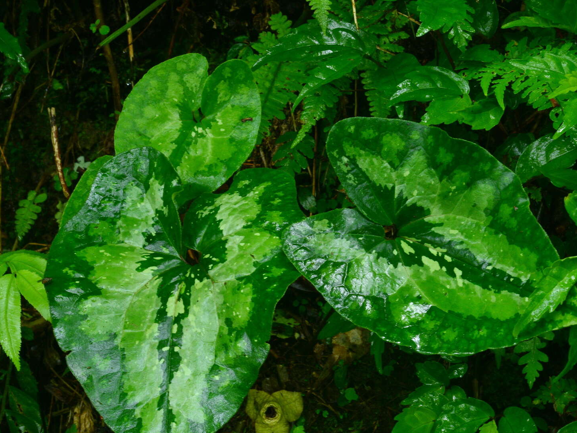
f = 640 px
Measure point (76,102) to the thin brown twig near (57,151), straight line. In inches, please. The distance is about 3 inches.
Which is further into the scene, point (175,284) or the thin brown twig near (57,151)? The thin brown twig near (57,151), it's more distant.
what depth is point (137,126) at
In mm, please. About 283 millimetres from the camera.
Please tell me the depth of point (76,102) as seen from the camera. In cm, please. 40 centimetres.
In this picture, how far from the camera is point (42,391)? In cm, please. 39 centimetres from the camera.
